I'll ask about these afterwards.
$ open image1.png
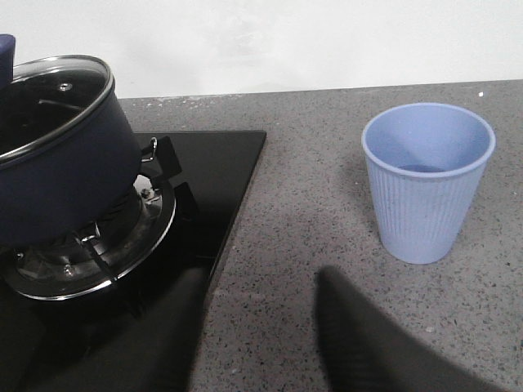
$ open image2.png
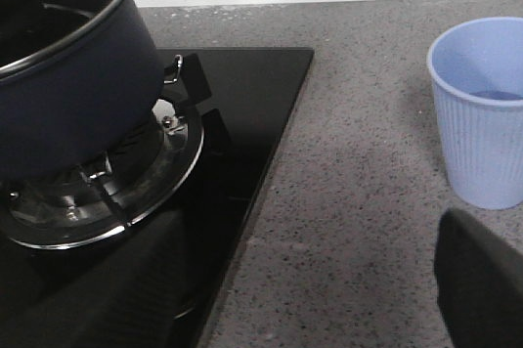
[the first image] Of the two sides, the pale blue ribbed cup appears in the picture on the right.
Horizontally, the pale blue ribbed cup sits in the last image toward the right.
